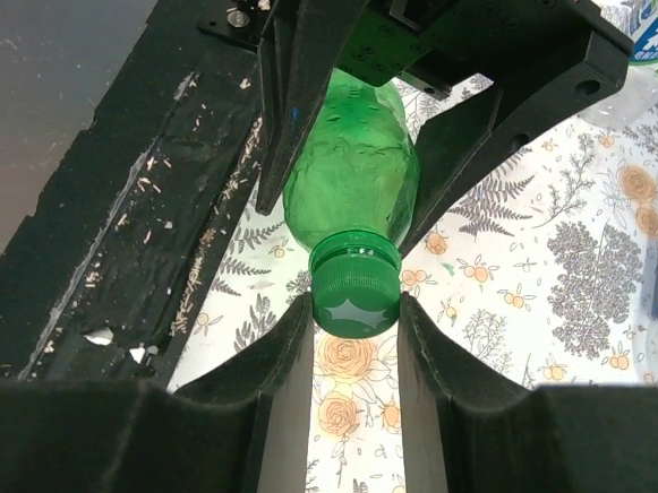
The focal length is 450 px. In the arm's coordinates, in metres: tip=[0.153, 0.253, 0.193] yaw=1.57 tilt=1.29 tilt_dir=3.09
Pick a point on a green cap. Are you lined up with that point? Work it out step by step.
Green cap: at (353, 264)
Where the gripper would land if lowered straight down: (358, 306)
Gap right in the image ≈ -0.004 m
Gap up in the image ≈ 0.009 m
Image right, in the arm's axes = (cos(yaw), sin(yaw)) = (cos(1.57), sin(1.57)) = (0.001, 1.000)
Image up, in the arm's axes = (-sin(yaw), cos(yaw)) = (-1.000, 0.001)
Move = gap right × image right + gap up × image up = -0.004 × (0.001, 1.000) + 0.009 × (-1.000, 0.001) = (-0.009, -0.004) m
New position = tip + move = (0.153, 0.253) + (-0.009, -0.004) = (0.144, 0.249) m
Distance to move = √((-0.009)² + (-0.004)²) = 0.010 m
Lined up (within 0.02 m)? 0.010 < 0.02, so yes
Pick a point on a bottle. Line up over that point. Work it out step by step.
Bottle: at (348, 198)
Where the gripper would land if lowered straight down: (358, 306)
Gap right in the image ≈ -0.005 m
Gap up in the image ≈ 0.038 m
Image right, in the arm's axes = (cos(yaw), sin(yaw)) = (cos(1.57), sin(1.57)) = (0.001, 1.000)
Image up, in the arm's axes = (-sin(yaw), cos(yaw)) = (-1.000, 0.001)
Move = gap right × image right + gap up × image up = -0.005 × (0.001, 1.000) + 0.038 × (-1.000, 0.001) = (-0.038, -0.005) m
New position = tip + move = (0.153, 0.253) + (-0.038, -0.005) = (0.115, 0.248) m
Distance to move = √((-0.038)² + (-0.005)²) = 0.038 m
Lined up before moving (within 0.02 m)? 0.038 ≥ 0.02, so no
